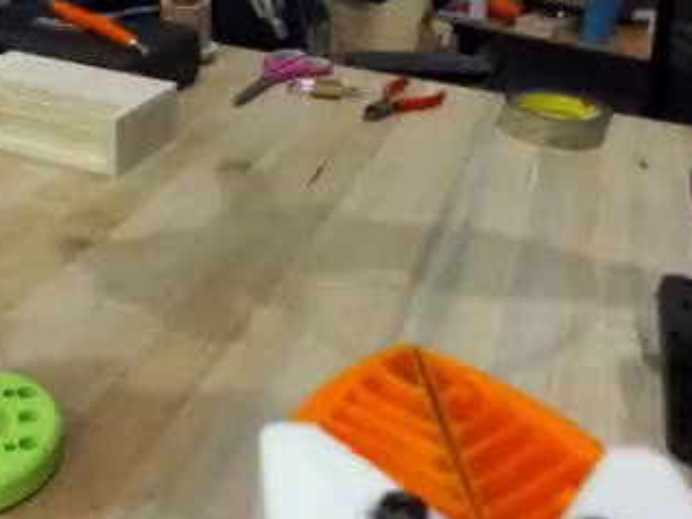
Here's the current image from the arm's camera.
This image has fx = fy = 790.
the point at (x=94, y=352) or the point at (x=472, y=339) farther away = point at (x=472, y=339)
less depth (the point at (x=319, y=500) vs the point at (x=468, y=20)) = point at (x=319, y=500)
the point at (x=291, y=105) depth estimate (cm) = 86.2
camera depth of the point at (x=566, y=171) (cm) = 78.6
viewer distance to the point at (x=553, y=105) (cm) = 88.6
